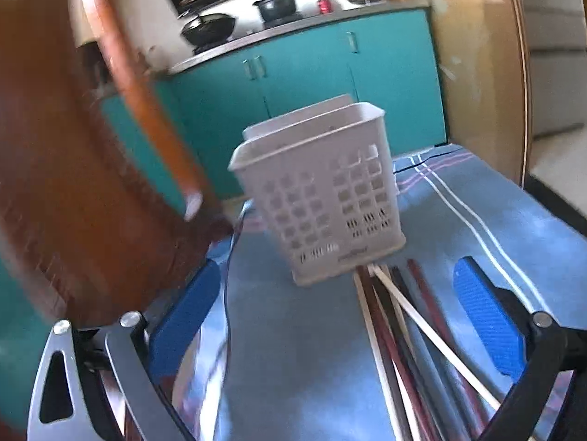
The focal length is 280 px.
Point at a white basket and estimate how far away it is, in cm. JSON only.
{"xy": [320, 183], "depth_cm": 23.8}
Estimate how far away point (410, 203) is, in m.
0.35
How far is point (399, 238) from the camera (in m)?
0.29
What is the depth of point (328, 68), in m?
1.19
